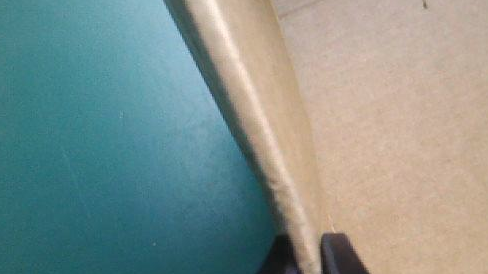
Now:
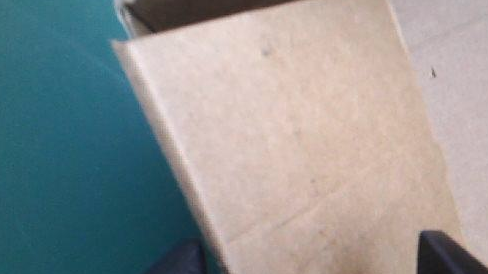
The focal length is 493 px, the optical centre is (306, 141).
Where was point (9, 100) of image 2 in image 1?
[70, 60]
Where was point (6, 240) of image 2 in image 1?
[54, 150]
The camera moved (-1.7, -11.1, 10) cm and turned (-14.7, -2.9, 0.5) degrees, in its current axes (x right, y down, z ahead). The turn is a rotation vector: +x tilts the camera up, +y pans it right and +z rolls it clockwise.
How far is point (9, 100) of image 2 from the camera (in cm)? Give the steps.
In image 1: (70, 60)
Lens distortion: small
Corrected for the turn = (70, 60) rotated by (14.7, 2.9, -0.5) degrees = (82, -73)
Shift in y = -73 - 100 = -173 px
Pixels from centre = -73 - 141 = -214 px
Depth = (focal length * move down - pixels from centre * move ahead) / shift = (493 * (-11.1) - (-214) * 10) / (-173) = (-5472.3 - (-2140)) / (-173) = -3332.3 / (-173) = 19.3 cm
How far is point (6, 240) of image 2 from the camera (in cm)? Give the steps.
In image 1: (54, 150)
Lens distortion: small
Corrected for the turn = (54, 150) rotated by (14.7, 2.9, -0.5) degrees = (78, 25)
Shift in y = 25 - 240 = -215 px
Pixels from centre = 25 - 141 = -116 px
Depth = (focal length * move down - pixels from centre * move ahead) / shift = (493 * (-11.1) - (-116) * 10) / (-215) = (-5472.3 - (-1160)) / (-215) = -4312.3 / (-215) = 20.1 cm
